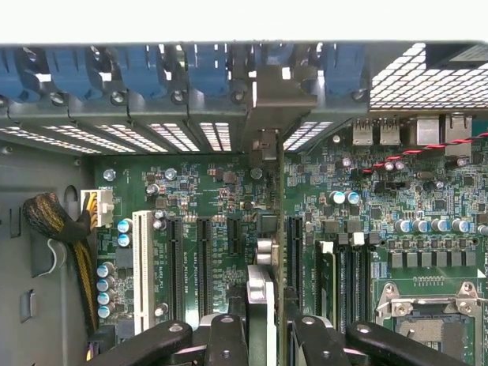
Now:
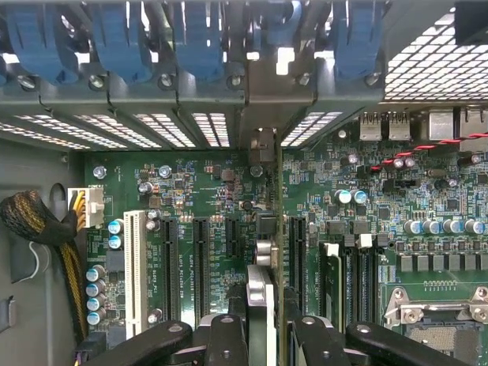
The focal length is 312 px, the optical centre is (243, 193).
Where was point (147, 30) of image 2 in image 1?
[162, 52]
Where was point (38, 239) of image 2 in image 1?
[57, 237]
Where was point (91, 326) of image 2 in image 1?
[102, 319]
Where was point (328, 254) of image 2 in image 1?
[324, 251]
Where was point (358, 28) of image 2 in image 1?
[343, 52]
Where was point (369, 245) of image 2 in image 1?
[362, 243]
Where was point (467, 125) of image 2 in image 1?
[452, 131]
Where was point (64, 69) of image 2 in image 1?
[91, 87]
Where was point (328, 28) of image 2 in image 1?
[319, 51]
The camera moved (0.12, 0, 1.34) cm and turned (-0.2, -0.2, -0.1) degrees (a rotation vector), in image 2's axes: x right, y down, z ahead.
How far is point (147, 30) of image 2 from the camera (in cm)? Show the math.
Same point in image 1: (162, 52)
Lens distortion: small
With the camera's turn undone = (162, 52) rotated by (0.2, 0.2, 0.1) degrees = (163, 51)
Disparity in y = 51 - 30 = 21 px
Pixels from centre = 51 - 193 = -142 px
Depth = (focal length · move down - pixels from centre · move ahead) / disparity = (312 · 0 - (-142) · 1.34) / 21 = (0 - (-190.28)) / 21 = 190.28 / 21 = 9.1 cm
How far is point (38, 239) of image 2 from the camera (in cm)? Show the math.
Same point in image 1: (57, 237)
Lens distortion: small
With the camera's turn undone = (57, 237) rotated by (0.2, 0.2, 0.1) degrees = (58, 235)
Disparity in x = 58 - 38 = 20 px
Pixels from centre = 58 - 243 = -185 px
Depth = (focal length · move right - pixels from centre · move ahead) / disparity = (312 · 0.12 - (-185) · 1.34) / 20 = (37.44 - (-247.9)) / 20 = 285.34 / 20 = 14.3 cm
